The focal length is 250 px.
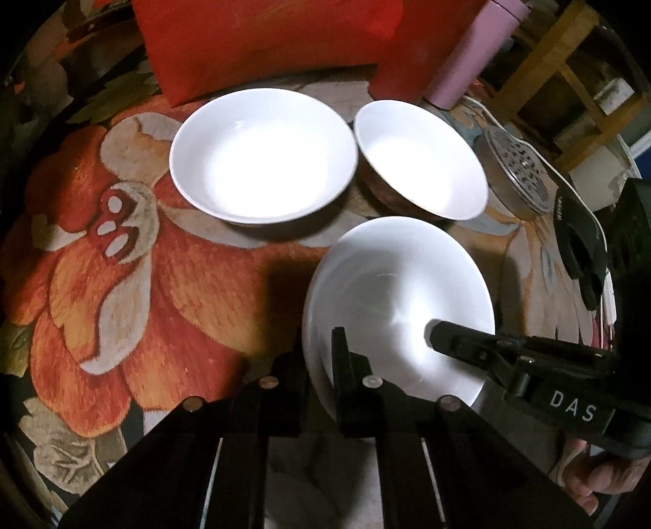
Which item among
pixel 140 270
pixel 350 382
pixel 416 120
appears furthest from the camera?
pixel 416 120

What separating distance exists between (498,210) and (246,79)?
1.006 ft

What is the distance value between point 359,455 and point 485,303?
0.410 feet

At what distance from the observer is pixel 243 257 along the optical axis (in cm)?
15.3

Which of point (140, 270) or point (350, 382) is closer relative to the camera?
point (350, 382)

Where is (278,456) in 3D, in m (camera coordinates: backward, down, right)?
(-0.122, 0.115, -0.028)

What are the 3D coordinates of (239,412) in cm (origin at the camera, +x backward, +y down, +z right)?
(-6.1, 4.1, -2.5)

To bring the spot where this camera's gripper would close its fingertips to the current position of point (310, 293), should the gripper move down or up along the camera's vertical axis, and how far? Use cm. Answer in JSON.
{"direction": "up", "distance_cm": 2.6}

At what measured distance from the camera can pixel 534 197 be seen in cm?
20.9

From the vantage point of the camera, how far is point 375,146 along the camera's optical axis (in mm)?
177

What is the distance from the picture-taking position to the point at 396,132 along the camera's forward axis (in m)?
0.178

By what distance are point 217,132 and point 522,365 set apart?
0.207 metres

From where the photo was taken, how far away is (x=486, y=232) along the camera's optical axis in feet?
0.705

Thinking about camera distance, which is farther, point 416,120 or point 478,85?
point 478,85

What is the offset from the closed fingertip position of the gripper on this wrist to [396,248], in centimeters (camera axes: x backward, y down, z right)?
(-0.1, -4.7, 3.9)

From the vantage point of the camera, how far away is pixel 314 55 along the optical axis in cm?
18.4

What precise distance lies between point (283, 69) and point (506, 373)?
11.75 inches

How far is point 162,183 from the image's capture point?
15.2 cm

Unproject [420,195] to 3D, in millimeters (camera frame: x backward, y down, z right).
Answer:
(-183, -60, 77)

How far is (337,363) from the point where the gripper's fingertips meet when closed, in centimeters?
4.1

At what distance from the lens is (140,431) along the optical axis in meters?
0.103

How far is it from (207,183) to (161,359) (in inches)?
4.49

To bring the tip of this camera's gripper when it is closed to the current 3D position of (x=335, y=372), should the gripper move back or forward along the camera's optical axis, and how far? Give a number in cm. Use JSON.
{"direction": "back", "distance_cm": 4.5}

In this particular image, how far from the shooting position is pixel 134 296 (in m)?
0.127

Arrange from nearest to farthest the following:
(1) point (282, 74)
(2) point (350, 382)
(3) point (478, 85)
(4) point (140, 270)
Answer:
1. (2) point (350, 382)
2. (4) point (140, 270)
3. (1) point (282, 74)
4. (3) point (478, 85)

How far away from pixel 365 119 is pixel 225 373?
0.192 m

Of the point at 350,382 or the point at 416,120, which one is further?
the point at 416,120
